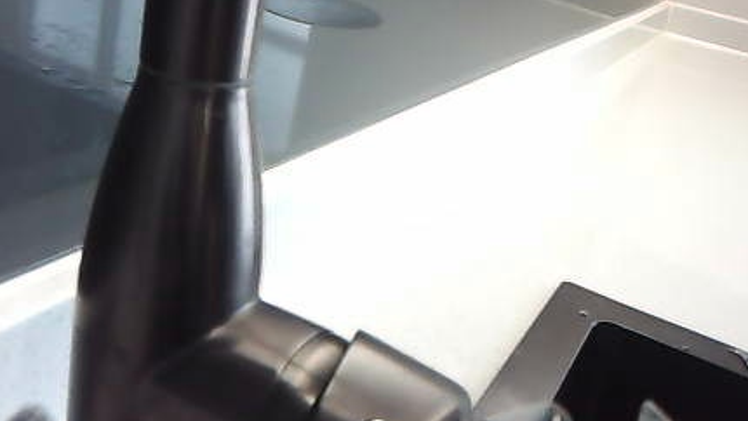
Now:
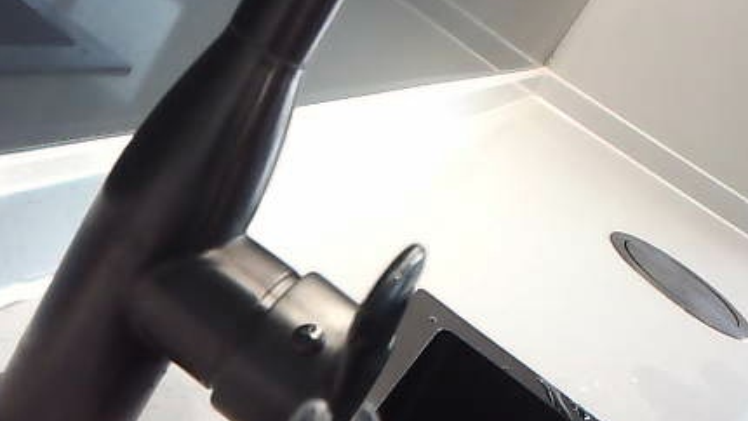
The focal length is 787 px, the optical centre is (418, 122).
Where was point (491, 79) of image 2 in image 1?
[608, 28]
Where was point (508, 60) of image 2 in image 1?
[623, 4]
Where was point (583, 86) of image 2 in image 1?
[712, 6]
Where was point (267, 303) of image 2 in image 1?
[290, 378]
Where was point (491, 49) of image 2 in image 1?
[600, 0]
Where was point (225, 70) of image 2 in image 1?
[152, 113]
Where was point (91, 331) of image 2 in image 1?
out of view
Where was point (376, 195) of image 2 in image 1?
[497, 190]
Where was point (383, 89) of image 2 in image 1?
[477, 76]
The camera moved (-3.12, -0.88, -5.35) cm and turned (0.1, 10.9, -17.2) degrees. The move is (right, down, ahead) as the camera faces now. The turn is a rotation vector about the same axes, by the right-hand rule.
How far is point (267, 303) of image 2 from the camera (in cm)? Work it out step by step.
Same point in image 1: (290, 378)
Lens distortion: small
With the camera's turn undone = (290, 378) rotated by (-0.1, -10.9, 17.2) degrees = (55, 319)
Parallax in x = 55 - 267 = -212 px
Pixels from centre = 55 - 418 = -363 px
Depth = (focal length × move right - pixels from centre × move ahead) / parallax = (787 × (-3.12) - (-363) × (-5.35)) / (-212) = (-2455.44 - 1942.05) / (-212) = -4397.49 / (-212) = 20.7 cm
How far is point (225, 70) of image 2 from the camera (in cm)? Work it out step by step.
Same point in image 1: (152, 113)
Lens distortion: small
With the camera's turn undone = (152, 113) rotated by (-0.1, -10.9, 17.2) degrees = (-10, 5)
Parallax in x = -10 - 225 = -235 px
Pixels from centre = -10 - 418 = -428 px
Depth = (focal length × move right - pixels from centre × move ahead) / parallax = (787 × (-3.12) - (-428) × (-5.35)) / (-235) = (-2455.44 - 2289.8) / (-235) = -4745.24 / (-235) = 20.2 cm
